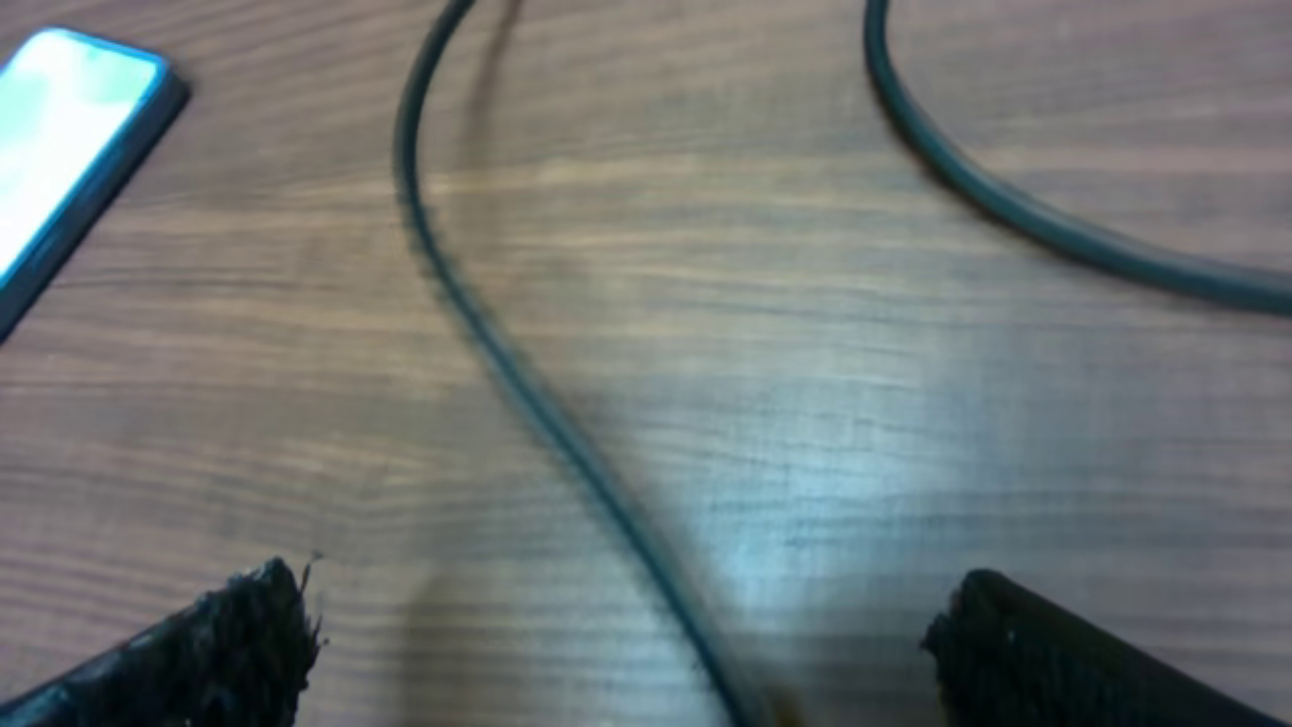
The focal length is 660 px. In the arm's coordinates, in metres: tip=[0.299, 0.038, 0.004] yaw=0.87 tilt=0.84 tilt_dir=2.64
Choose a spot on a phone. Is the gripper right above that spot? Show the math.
Phone: pixel (91, 91)
Where the gripper would land: (661, 604)
Gap right in the picture ≈ -0.172 m
Gap up in the picture ≈ 0.145 m
Picture right, in the arm's axes = (cos(yaw), sin(yaw)) = (cos(0.87), sin(0.87)) = (0.645, 0.764)
Picture up, in the arm's axes = (-sin(yaw), cos(yaw)) = (-0.764, 0.645)
Move = gap right · picture right + gap up · picture up = -0.172 · (0.645, 0.764) + 0.145 · (-0.764, 0.645) = (-0.222, -0.038) m
Goal = tip + move = (0.299, 0.038) + (-0.222, -0.038) = (0.077, 0.000) m
Length of the move = √((-0.222)² + (-0.038)²) = 0.225 m
Lined up (within 0.02 m)? 0.225 ≥ 0.02, so no
